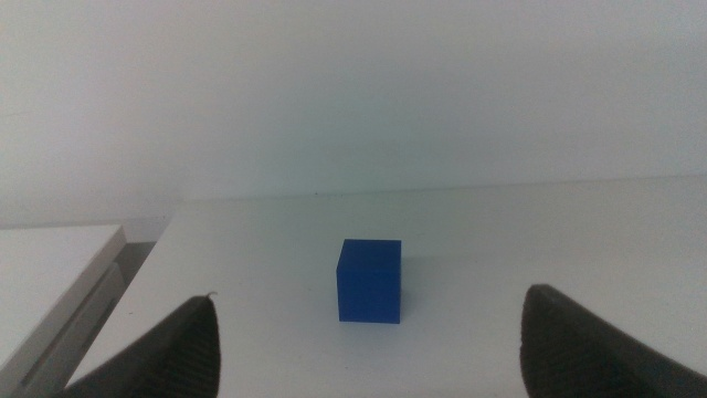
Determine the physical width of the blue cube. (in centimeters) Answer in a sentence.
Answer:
To fit around the blue cube, the fingers should spread 5.0 cm.
